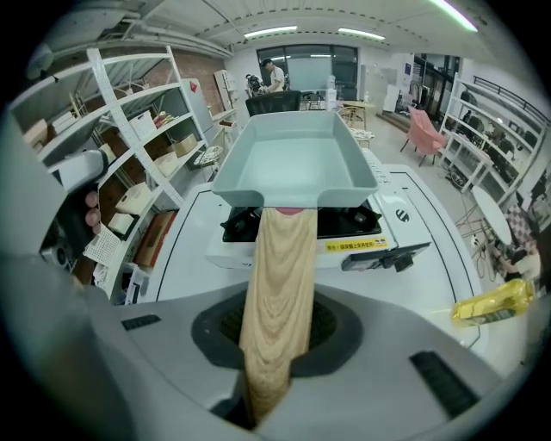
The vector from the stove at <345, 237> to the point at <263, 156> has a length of 15.5 cm.
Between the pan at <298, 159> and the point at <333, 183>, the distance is 5.5 cm.
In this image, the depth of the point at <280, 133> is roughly 19.1 cm.
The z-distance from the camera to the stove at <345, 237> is 15.4 cm.
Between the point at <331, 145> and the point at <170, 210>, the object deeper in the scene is the point at <170, 210>.
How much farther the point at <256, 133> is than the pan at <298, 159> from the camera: 3.3 cm.
